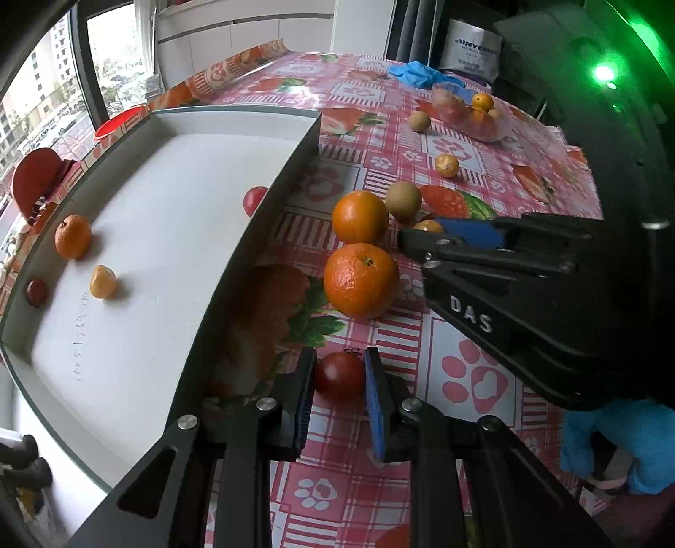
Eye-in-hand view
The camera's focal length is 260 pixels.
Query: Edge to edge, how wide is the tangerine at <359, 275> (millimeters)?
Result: 37 millimeters.
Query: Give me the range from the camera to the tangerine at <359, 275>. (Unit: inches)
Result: 4.7 inches.
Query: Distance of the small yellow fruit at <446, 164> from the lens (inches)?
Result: 7.9 inches.
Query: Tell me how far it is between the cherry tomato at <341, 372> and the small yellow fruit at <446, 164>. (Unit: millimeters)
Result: 198 millimeters.
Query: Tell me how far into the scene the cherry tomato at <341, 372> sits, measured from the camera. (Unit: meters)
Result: 0.109 meters.
